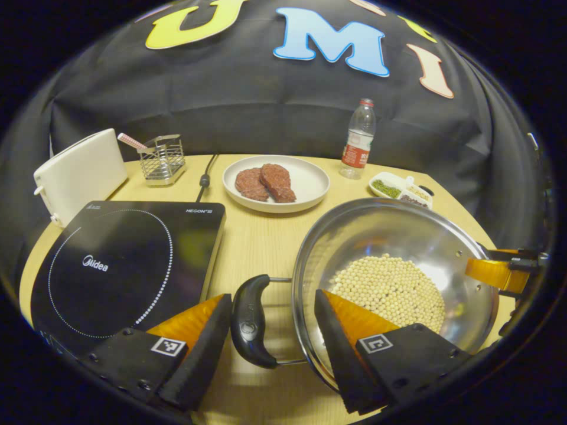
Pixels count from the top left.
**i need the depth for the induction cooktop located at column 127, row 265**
137 mm

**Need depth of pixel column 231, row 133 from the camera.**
487 mm

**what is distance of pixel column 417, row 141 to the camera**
509 mm

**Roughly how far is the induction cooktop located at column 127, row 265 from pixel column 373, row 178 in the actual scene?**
511 mm

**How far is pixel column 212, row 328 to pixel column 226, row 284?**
123 mm

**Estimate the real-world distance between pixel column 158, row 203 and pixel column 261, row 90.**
421 mm

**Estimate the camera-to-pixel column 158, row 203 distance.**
224 mm

